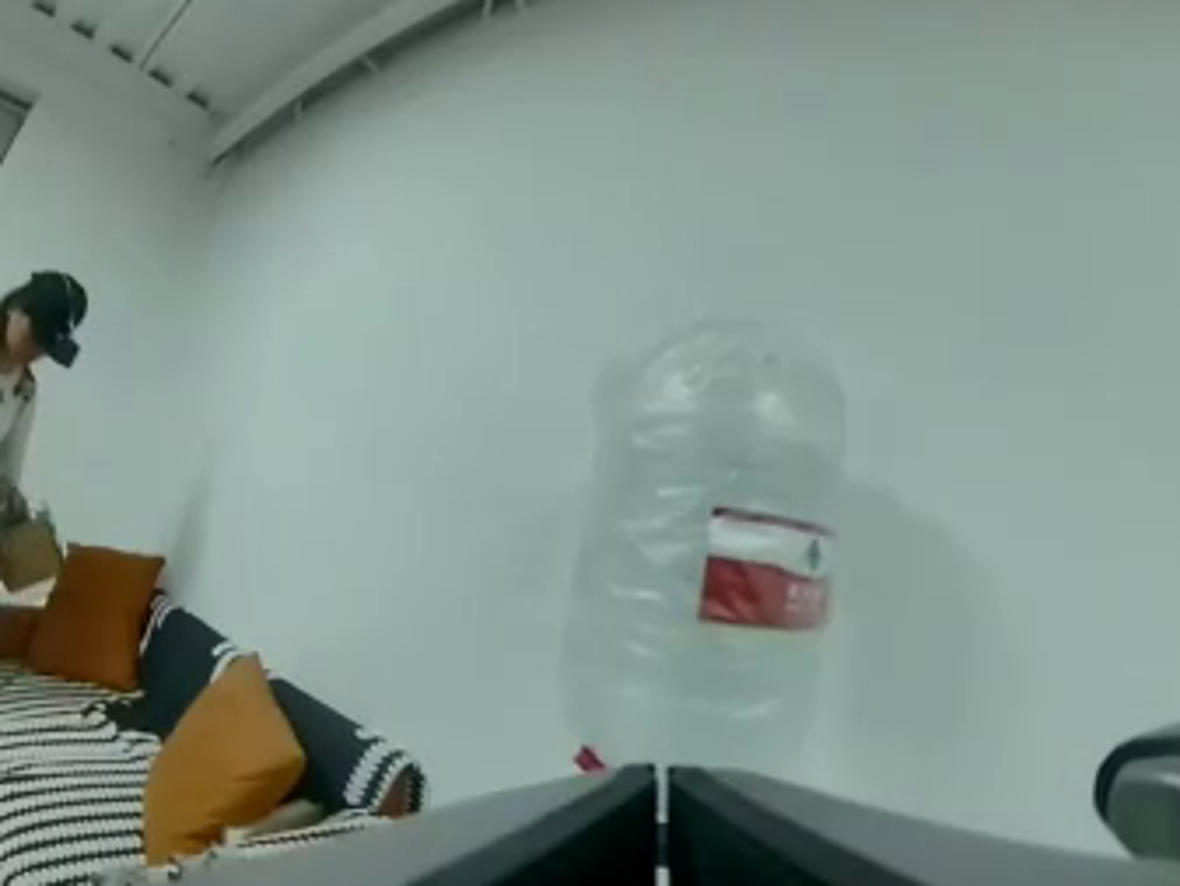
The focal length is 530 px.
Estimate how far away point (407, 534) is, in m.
1.001
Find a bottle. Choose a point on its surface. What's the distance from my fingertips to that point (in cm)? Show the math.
Where the fingertips would meet: pixel (703, 752), depth ≈ 11.0 cm
Bottle: pixel (709, 551), depth ≈ 44.5 cm
Forward = object depth - fingertip depth = 44.5 - 11.0 = 33.5 cm
Right of the fingertips ≈ 2.8 cm
Down from the fingertips ≈ -1.8 cm
Total distance = √(forward² + right² + down²) = √(33.5² + 2.8² + (-1.8)²) = 33.7 cm
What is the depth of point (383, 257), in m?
1.209
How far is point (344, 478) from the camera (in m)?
1.113
